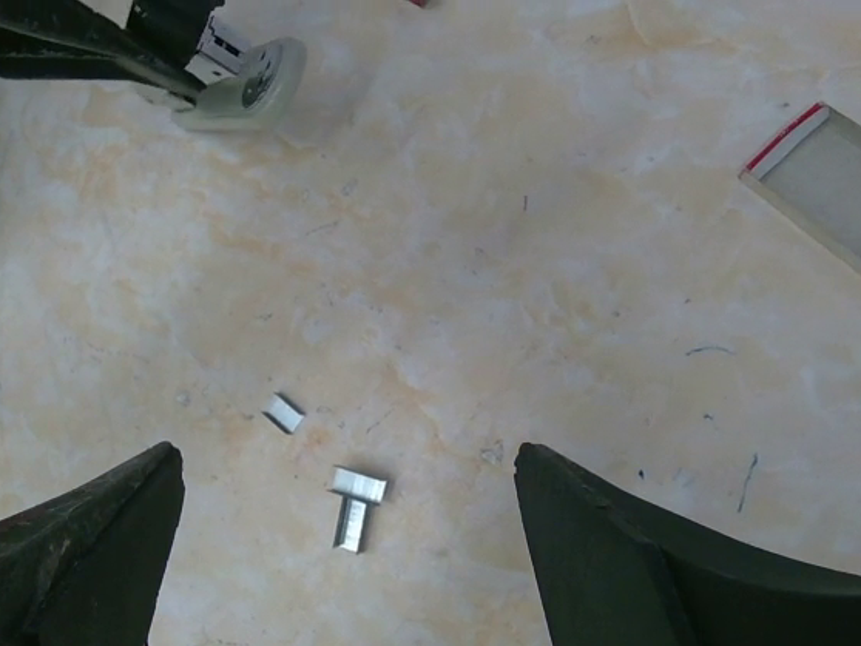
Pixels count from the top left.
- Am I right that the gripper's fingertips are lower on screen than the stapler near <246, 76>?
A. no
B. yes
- B.
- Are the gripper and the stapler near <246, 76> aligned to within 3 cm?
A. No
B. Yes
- A.
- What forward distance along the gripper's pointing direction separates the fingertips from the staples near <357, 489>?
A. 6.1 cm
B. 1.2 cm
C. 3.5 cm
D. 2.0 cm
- A.
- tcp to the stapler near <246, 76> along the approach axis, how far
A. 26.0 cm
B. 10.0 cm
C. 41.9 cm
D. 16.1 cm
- D.
